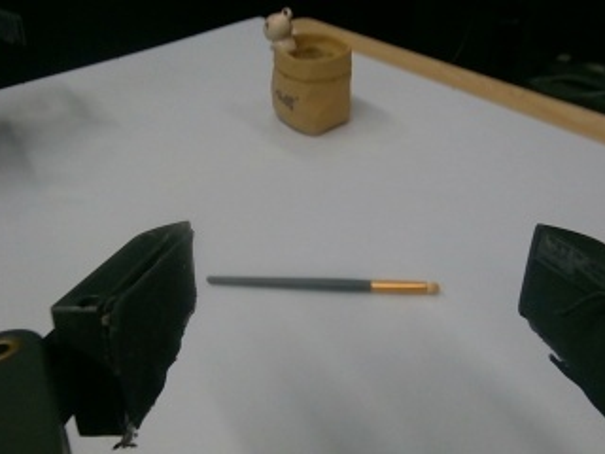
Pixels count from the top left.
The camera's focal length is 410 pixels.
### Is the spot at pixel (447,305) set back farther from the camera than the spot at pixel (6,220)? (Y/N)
N

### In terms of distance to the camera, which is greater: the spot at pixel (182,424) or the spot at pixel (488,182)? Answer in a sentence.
Comparing the spot at pixel (488,182) and the spot at pixel (182,424), the more distant object is the spot at pixel (488,182).

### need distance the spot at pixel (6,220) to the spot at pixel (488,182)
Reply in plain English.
Straight-line distance, the spot at pixel (6,220) to the spot at pixel (488,182): 40.1 cm.

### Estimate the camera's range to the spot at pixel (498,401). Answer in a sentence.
The spot at pixel (498,401) lies at roughly 20.7 cm from the camera.

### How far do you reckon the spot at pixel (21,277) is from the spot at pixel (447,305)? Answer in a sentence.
From the spot at pixel (21,277) to the spot at pixel (447,305) it is 29.3 cm.

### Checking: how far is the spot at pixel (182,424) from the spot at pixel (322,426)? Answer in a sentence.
Going straight from the spot at pixel (182,424) to the spot at pixel (322,426) covers 7.2 cm.

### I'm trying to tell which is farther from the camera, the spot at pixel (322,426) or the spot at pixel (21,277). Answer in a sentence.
Checking the spot at pixel (322,426) against the spot at pixel (21,277), the farther from the camera turns out to be the spot at pixel (21,277).

